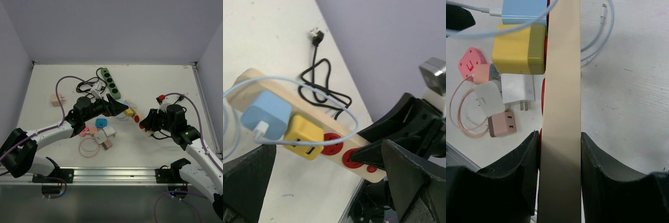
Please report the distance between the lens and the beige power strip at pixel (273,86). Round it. Approx. 20 cm.
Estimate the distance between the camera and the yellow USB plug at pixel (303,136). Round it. Approx. 18 cm.
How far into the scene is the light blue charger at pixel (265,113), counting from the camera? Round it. Approx. 16 cm.
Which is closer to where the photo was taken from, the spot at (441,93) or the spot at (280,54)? The spot at (441,93).
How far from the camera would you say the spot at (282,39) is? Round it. Approx. 43 cm.
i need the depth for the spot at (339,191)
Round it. Approx. 43 cm.
